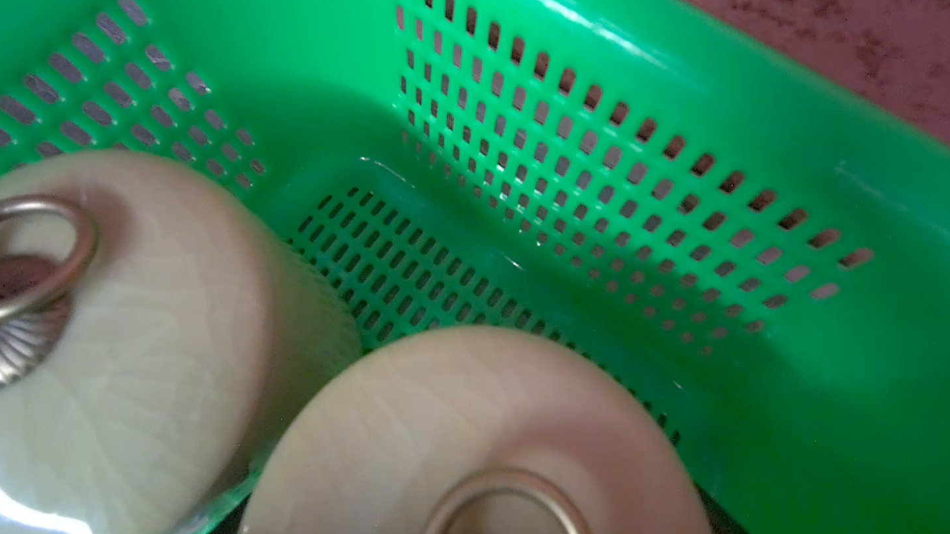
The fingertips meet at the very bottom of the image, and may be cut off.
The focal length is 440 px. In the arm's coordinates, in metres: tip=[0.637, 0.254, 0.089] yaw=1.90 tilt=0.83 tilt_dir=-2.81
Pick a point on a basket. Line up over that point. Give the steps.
Basket: at (522, 147)
Spot straight below the gripper: (470, 512)
Offset right in the picture ≈ 0.016 m
Offset up in the picture ≈ 0.095 m
Picture right, in the arm's axes = (cos(yaw), sin(yaw)) = (cos(1.90), sin(1.90)) = (-0.323, 0.946)
Picture up, in the arm's axes = (-sin(yaw), cos(yaw)) = (-0.946, -0.323)
Move = offset right × picture right + offset up × picture up = 0.016 × (-0.323, 0.946) + 0.095 × (-0.946, -0.323) = (-0.095, -0.016) m
Target = tip + move = (0.637, 0.254) + (-0.095, -0.016) = (0.542, 0.238) m
Distance to move = √((-0.095)² + (-0.016)²) = 0.096 m
Already lined up (within 0.02 m)? 0.096 ≥ 0.02, so no
